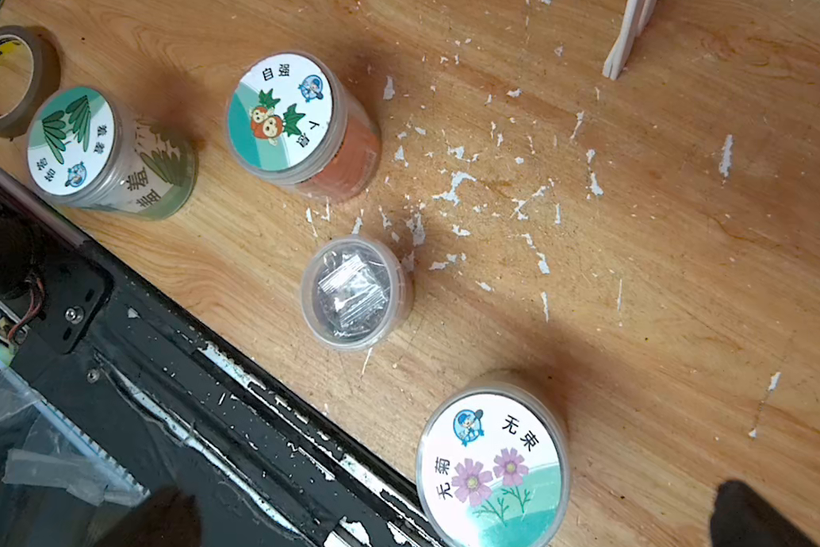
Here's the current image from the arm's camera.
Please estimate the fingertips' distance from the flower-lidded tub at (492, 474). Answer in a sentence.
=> The flower-lidded tub at (492, 474) lies roughly 8.1 inches from the fingertips.
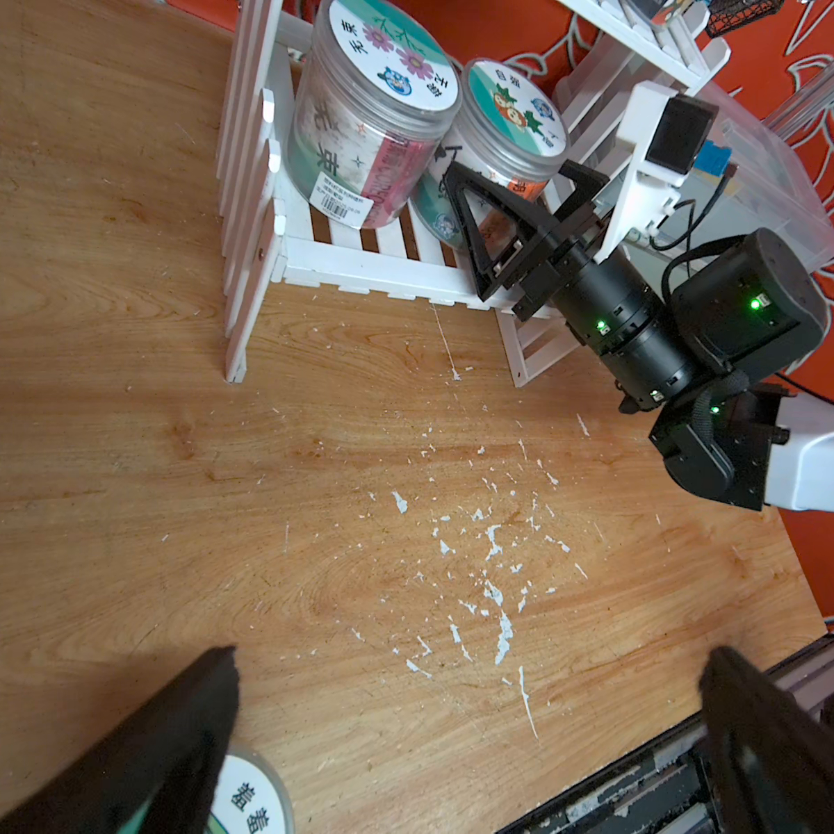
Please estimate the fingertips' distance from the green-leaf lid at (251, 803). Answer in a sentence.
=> The green-leaf lid at (251, 803) lies roughly 7.2 inches from the fingertips.
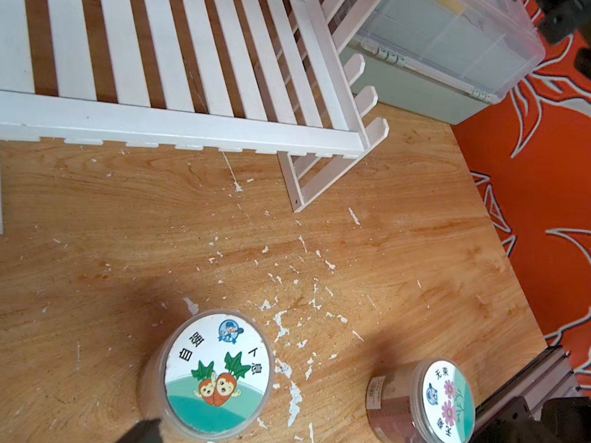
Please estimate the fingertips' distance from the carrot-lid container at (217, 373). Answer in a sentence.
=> The carrot-lid container at (217, 373) lies roughly 7.4 inches from the fingertips.
